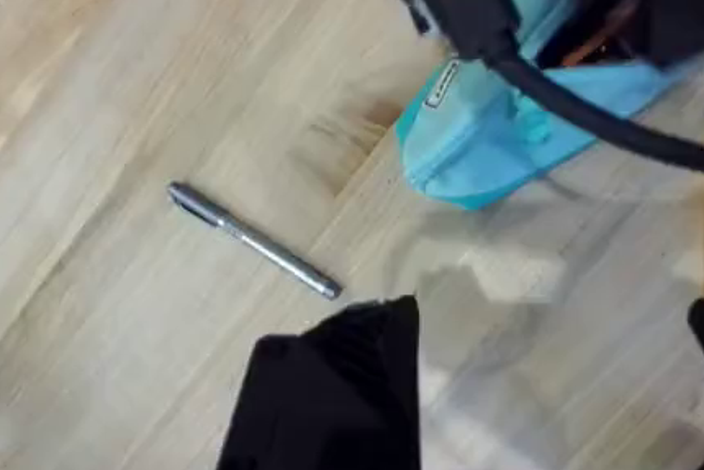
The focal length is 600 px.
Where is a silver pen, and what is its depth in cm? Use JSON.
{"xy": [187, 197], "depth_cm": 41.6}
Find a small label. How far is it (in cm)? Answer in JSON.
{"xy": [437, 92], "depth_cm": 34.2}
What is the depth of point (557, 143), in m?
0.344
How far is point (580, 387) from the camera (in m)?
0.379
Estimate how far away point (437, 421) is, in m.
0.396
